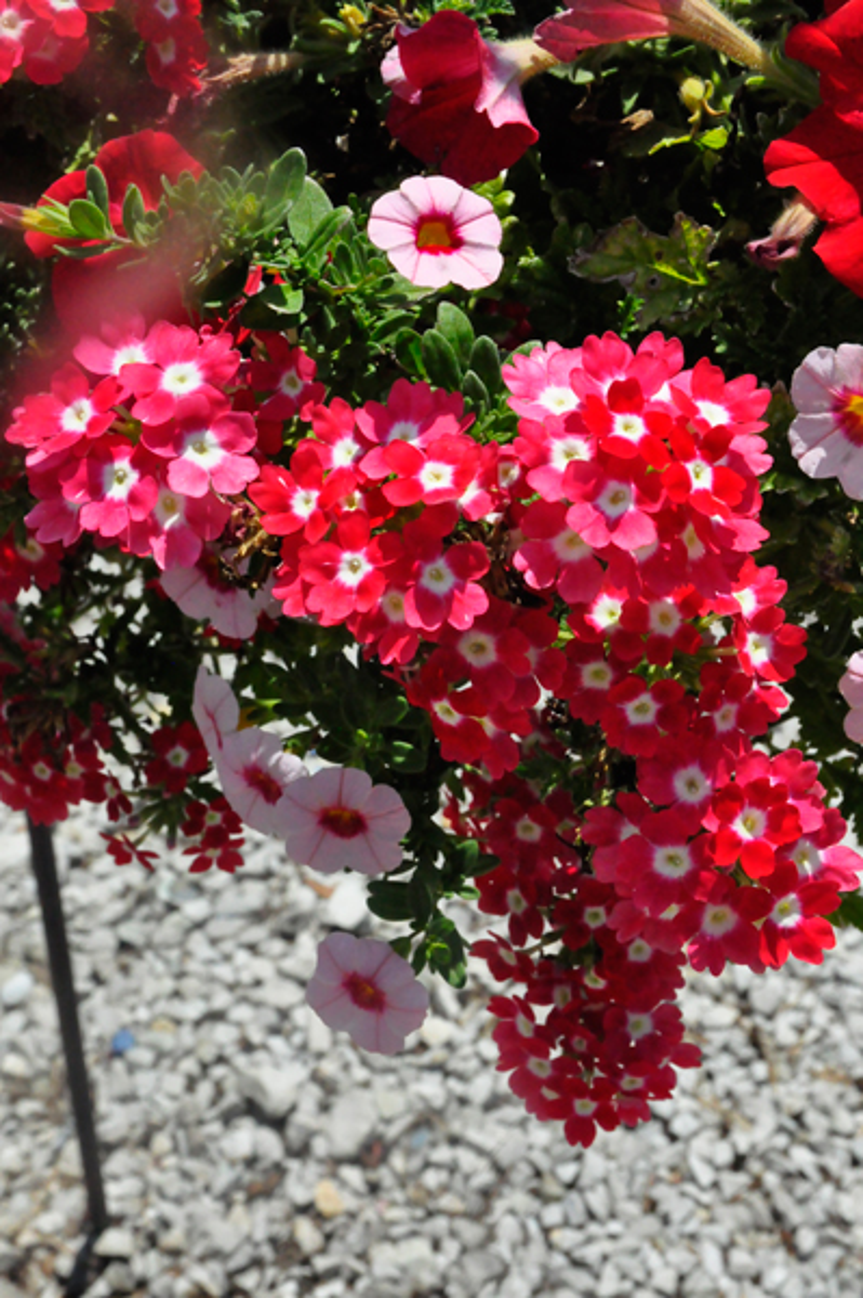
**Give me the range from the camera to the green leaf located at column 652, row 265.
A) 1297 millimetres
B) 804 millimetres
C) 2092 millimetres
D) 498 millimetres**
D) 498 millimetres

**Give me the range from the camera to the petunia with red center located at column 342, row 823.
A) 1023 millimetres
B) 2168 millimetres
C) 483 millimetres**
C) 483 millimetres

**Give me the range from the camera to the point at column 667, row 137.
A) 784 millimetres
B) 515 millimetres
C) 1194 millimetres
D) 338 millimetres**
B) 515 millimetres

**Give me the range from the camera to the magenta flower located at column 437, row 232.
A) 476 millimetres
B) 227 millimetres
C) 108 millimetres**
A) 476 millimetres

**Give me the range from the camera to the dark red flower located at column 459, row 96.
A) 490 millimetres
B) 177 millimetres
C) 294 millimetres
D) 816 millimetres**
A) 490 millimetres

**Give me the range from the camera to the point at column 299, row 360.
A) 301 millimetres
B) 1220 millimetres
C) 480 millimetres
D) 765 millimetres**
C) 480 millimetres

